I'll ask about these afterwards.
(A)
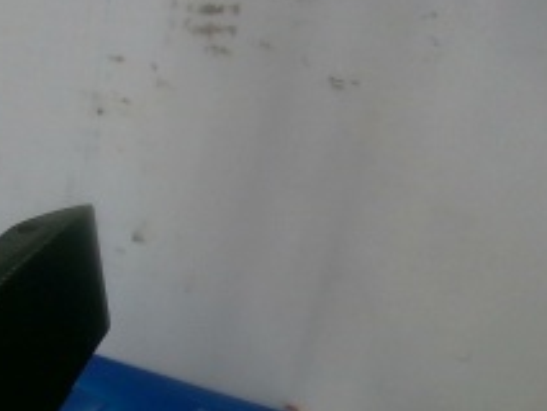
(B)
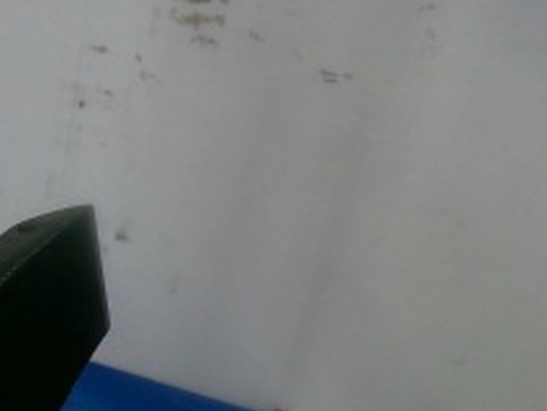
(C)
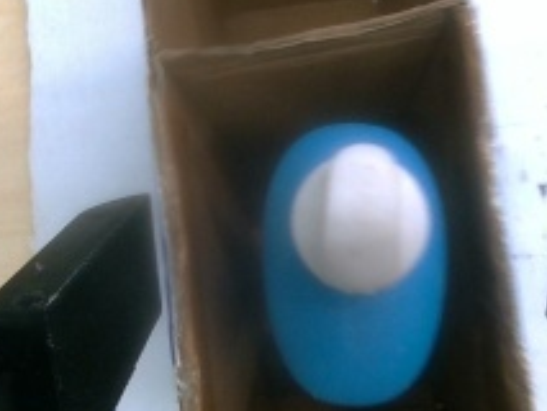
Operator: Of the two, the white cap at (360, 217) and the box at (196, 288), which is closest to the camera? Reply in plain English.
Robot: Of the box at (196, 288) and the white cap at (360, 217), the one nearer the lens is the white cap.
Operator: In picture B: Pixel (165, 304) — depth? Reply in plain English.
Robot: Pixel (165, 304) is at a depth of 314 mm.
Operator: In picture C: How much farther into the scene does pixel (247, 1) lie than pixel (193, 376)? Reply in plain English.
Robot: Pixel (247, 1) sits deeper in the scene than pixel (193, 376), by 172 mm.
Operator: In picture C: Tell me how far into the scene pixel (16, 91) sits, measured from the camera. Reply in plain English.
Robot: The distance from the camera to pixel (16, 91) is 365 mm.
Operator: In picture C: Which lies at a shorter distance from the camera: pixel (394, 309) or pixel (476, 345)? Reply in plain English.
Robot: Comparing how far pixel (394, 309) and pixel (476, 345) are from the camera, the nearer is pixel (394, 309).
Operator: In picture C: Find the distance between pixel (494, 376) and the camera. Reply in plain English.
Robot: From where the picture was taken, pixel (494, 376) is about 161 mm away.
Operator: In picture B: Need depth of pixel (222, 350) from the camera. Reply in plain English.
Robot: The distance between the lens and pixel (222, 350) is 311 mm.
